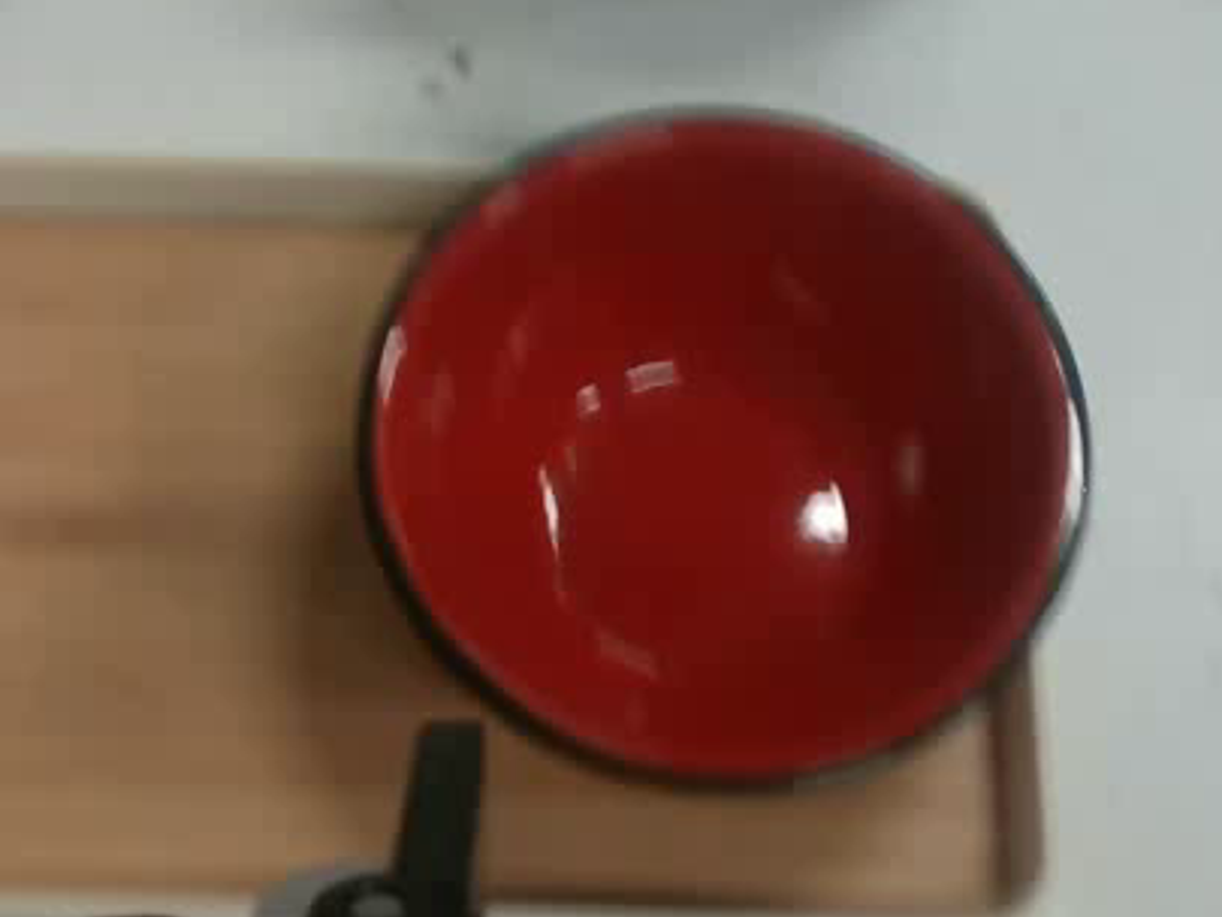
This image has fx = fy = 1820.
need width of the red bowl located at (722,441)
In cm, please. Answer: 15.4
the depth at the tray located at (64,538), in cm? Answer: 44.1
